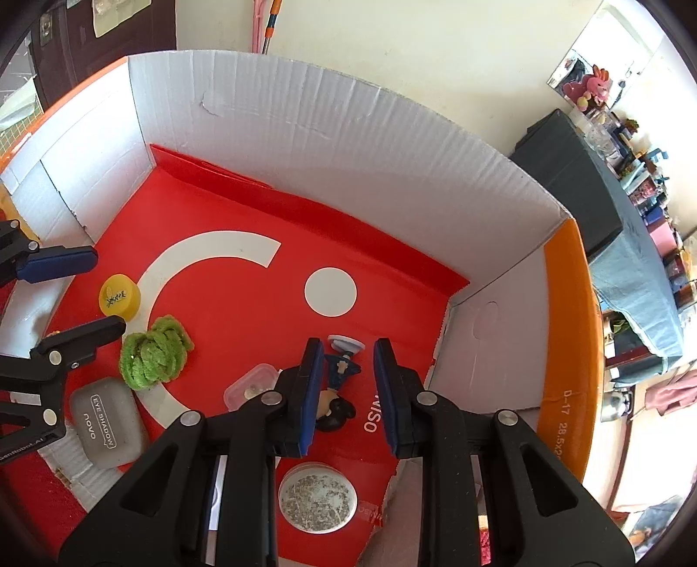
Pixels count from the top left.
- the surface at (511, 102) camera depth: 72 cm
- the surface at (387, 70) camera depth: 81 cm
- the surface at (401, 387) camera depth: 8 cm
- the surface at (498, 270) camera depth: 14 cm
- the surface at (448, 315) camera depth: 17 cm
